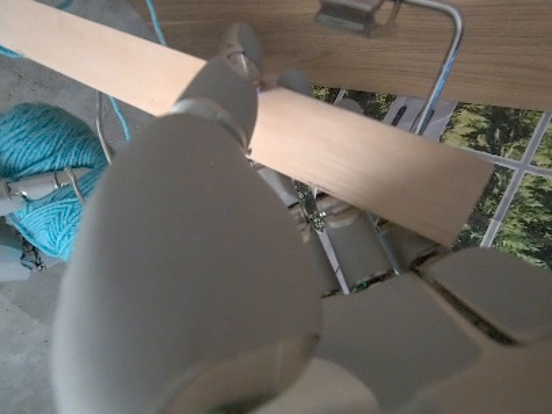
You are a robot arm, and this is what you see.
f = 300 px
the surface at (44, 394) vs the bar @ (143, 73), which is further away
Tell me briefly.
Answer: The surface at (44, 394) is further.
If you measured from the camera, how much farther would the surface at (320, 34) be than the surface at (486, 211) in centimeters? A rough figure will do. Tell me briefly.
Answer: Depth difference is 12 cm.
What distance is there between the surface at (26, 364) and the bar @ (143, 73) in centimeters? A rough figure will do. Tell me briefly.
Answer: That's roughly 114 cm.
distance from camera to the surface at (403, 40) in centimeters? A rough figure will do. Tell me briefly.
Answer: Somewhere near 45 cm.
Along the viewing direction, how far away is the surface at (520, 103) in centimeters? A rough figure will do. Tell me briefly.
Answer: Depth: 44 cm.
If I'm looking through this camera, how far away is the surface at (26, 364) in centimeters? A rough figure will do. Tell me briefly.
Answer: That's 90 cm.
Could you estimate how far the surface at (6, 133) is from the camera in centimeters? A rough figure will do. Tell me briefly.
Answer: It's 29 cm away.
